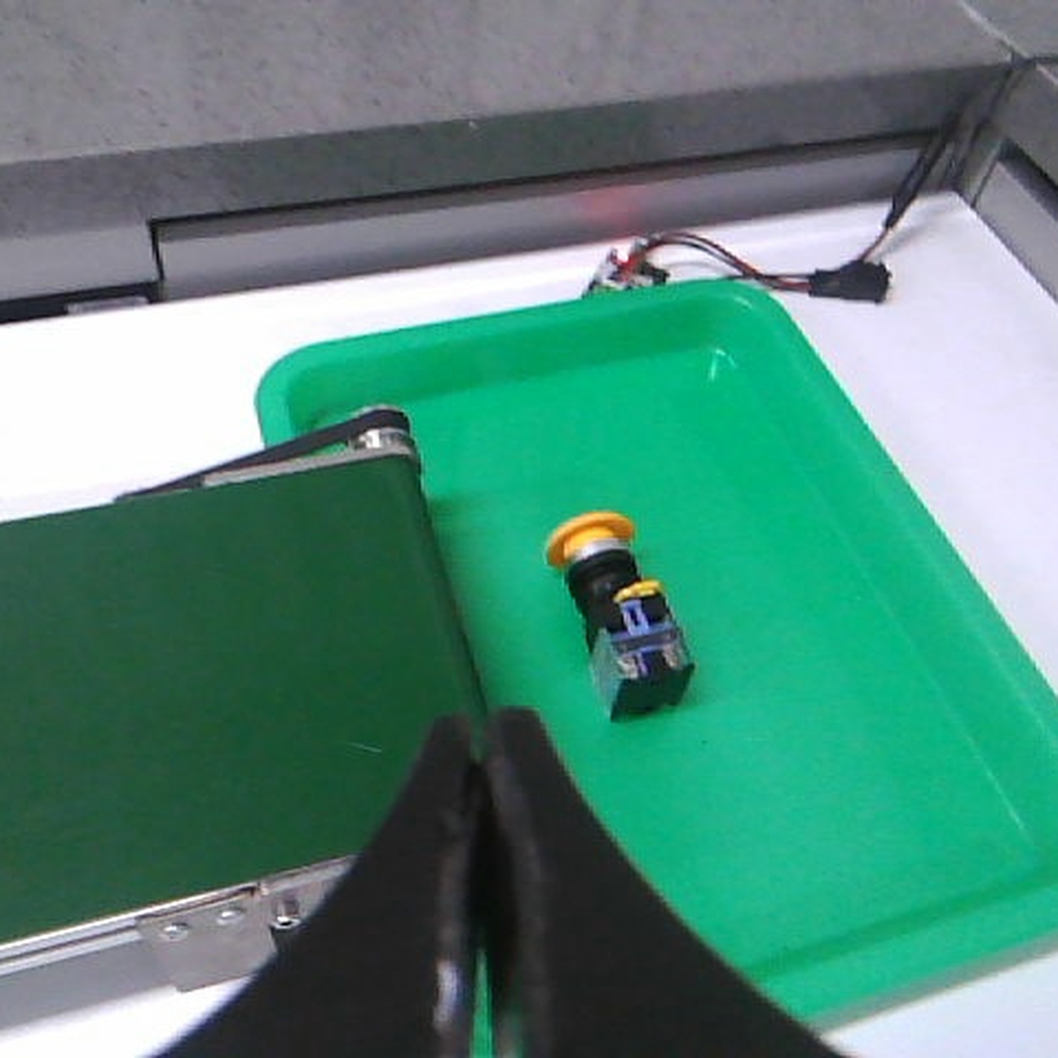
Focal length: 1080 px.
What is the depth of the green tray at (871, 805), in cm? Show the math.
Physical span ≈ 33.0 cm
Edges: (478, 319), (1009, 950)
Span in pixels = √((1009 - 478)² + (950 - 319)²) = 825 px
Depth = focal length · physical span / span in pixels = 1080 · 33.0 / 825 = 43.2 cm
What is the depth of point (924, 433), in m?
0.52
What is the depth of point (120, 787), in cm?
32.4
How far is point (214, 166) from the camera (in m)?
0.50
